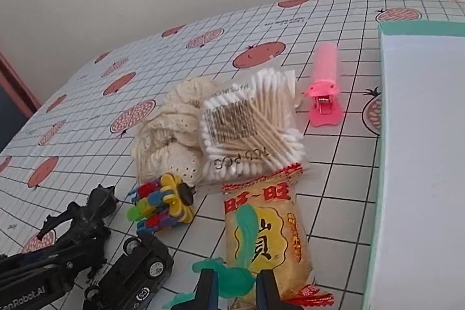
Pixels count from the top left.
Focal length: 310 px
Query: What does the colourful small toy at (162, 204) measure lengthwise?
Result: I'd say 4.7 cm.
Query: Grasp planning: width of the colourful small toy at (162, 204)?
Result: About 3.3 cm across.
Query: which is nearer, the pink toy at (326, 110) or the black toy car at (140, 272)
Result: That would be the black toy car.
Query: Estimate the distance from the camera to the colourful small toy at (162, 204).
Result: 19.8 cm, roughly.
